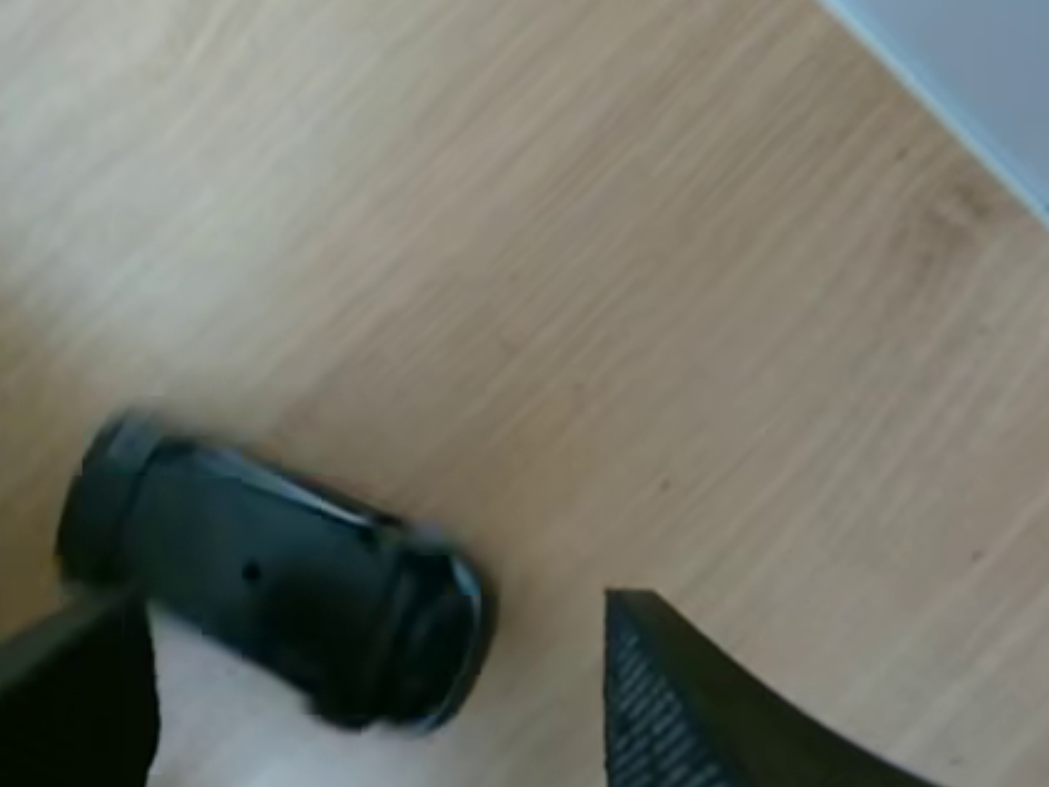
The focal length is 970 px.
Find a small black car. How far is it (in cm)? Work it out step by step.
Pixel: (277, 571)
Endpoints: (74, 473), (478, 675)
Span in pixels = √((478 − 74)² + (675 − 473)²) = 452 px
Physical span ≈ 7.3 cm
Distance = focal length × physical span ÷ span in pixels = 970 × 7.3 ÷ 452 = 15.7 cm
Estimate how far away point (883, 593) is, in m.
0.15
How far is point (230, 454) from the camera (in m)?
0.16
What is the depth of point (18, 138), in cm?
16.6
